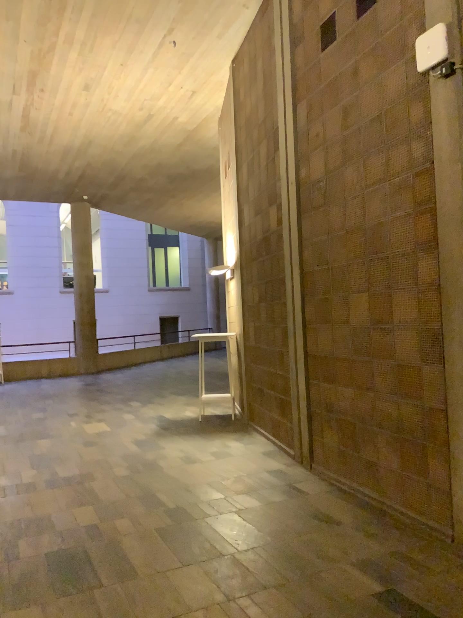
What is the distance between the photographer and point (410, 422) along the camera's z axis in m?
3.45

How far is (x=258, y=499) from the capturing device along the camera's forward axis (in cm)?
393

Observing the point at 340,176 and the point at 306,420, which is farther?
the point at 306,420

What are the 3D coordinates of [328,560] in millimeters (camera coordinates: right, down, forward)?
(559, 1475, 2941)

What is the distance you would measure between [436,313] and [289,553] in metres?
1.71

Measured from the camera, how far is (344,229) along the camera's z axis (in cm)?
410

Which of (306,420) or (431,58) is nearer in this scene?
(431,58)

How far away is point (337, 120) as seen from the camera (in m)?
4.14

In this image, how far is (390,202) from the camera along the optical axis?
3.56 metres

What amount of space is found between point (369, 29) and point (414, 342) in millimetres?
2296

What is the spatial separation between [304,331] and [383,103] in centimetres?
206

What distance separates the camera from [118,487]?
4.30 metres

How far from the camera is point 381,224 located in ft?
12.0

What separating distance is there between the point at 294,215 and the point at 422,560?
3090 mm

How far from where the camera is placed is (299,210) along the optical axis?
15.9 feet

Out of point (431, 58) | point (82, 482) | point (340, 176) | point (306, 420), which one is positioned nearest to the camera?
point (431, 58)

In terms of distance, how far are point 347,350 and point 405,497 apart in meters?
1.16

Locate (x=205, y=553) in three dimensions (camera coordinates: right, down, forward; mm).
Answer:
(-154, 1513, 3102)

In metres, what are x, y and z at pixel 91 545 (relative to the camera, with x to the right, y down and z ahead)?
(-0.88, 1.53, 3.24)

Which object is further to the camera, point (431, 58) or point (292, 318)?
point (292, 318)

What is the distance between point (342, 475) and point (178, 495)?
134cm

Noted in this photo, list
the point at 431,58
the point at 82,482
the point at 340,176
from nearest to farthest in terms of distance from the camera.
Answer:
the point at 431,58, the point at 340,176, the point at 82,482

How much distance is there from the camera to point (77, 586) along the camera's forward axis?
9.08 feet
